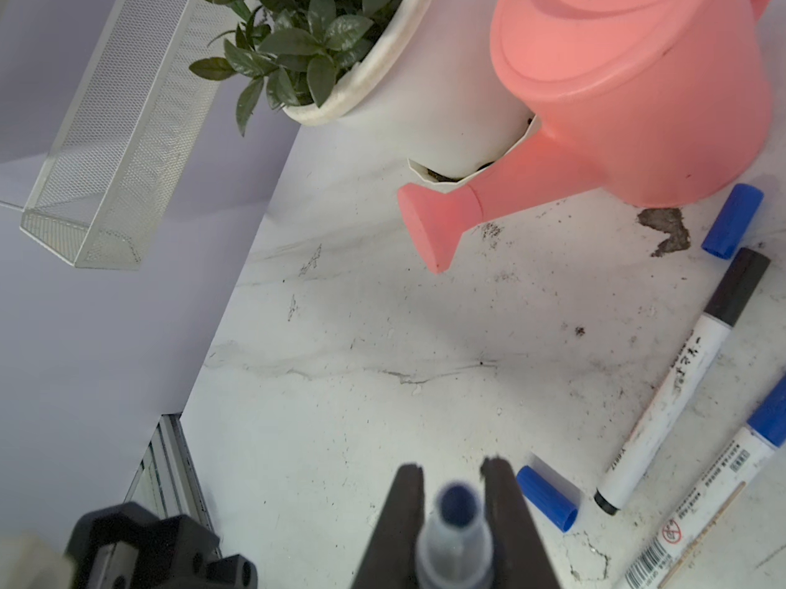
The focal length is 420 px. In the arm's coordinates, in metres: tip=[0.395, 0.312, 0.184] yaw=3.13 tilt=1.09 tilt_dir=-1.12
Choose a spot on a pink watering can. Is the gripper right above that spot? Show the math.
Pink watering can: at (635, 57)
Spot straight below the gripper: (445, 483)
Error right in the image ≈ 0.053 m
Error up in the image ≈ 0.120 m
Image right, in the arm's axes = (cos(yaw), sin(yaw)) = (cos(3.13), sin(3.13)) = (-1.000, 0.012)
Image up, in the arm's axes = (-sin(yaw), cos(yaw)) = (-0.012, -1.000)
Move = error right · image right + error up · image up = 0.053 · (-1.000, 0.012) + 0.120 · (-0.012, -1.000) = (-0.054, -0.119) m
Goal = tip + move = (0.395, 0.312) + (-0.054, -0.119) = (0.341, 0.193) m
Distance to move = √((-0.054)² + (-0.119)²) = 0.131 m
Lined up (within 0.02 m)? 0.131 ≥ 0.02, so no
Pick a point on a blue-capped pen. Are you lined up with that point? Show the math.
Blue-capped pen: at (719, 489)
Spot straight below the gripper: (445, 483)
Error right in the image ≈ 0.027 m
Error up in the image ≈ -0.008 m
Image right, in the arm's axes = (cos(yaw), sin(yaw)) = (cos(3.13), sin(3.13)) = (-1.000, 0.012)
Image up, in the arm's axes = (-sin(yaw), cos(yaw)) = (-0.012, -1.000)
Move = error right · image right + error up · image up = 0.027 · (-1.000, 0.012) + (-0.008) · (-0.012, -1.000) = (-0.027, 0.008) m
Goal = tip + move = (0.395, 0.312) + (-0.027, 0.008) = (0.368, 0.320) m
Distance to move = √((-0.027)² + 0.008²) = 0.028 m
Lined up (within 0.02 m)? 0.028 ≥ 0.02, so no
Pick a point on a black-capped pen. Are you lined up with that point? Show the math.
Black-capped pen: at (682, 380)
Spot straight below the gripper: (445, 483)
Error right in the image ≈ 0.023 m
Error up in the image ≈ 0.035 m
Image right, in the arm's axes = (cos(yaw), sin(yaw)) = (cos(3.13), sin(3.13)) = (-1.000, 0.012)
Image up, in the arm's axes = (-sin(yaw), cos(yaw)) = (-0.012, -1.000)
Move = error right · image right + error up · image up = 0.023 · (-1.000, 0.012) + 0.035 · (-0.012, -1.000) = (-0.023, -0.035) m
Goal = tip + move = (0.395, 0.312) + (-0.023, -0.035) = (0.372, 0.277) m
Distance to move = √((-0.023)² + (-0.035)²) = 0.042 m
Lined up (within 0.02 m)? 0.042 ≥ 0.02, so no
